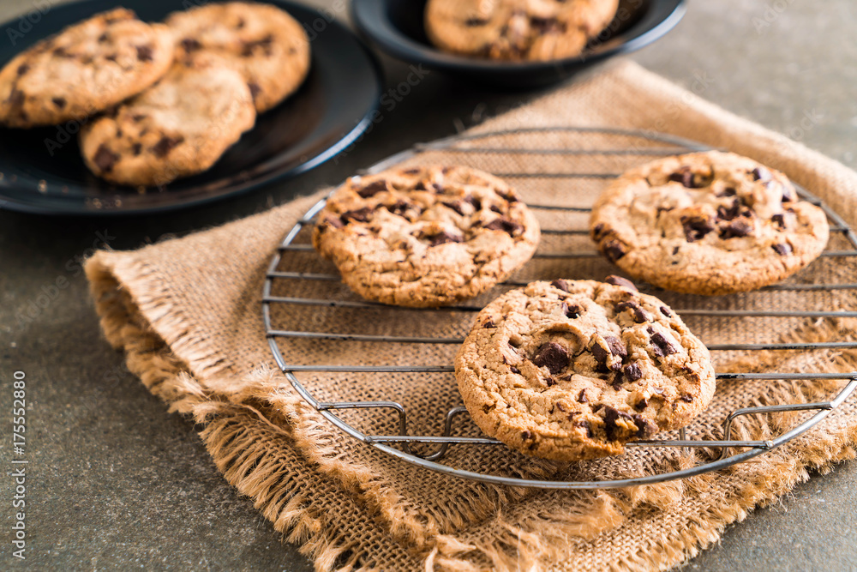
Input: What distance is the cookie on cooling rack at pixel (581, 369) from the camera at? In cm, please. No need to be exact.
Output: 31 centimeters
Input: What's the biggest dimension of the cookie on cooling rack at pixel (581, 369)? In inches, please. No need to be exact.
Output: 3 inches
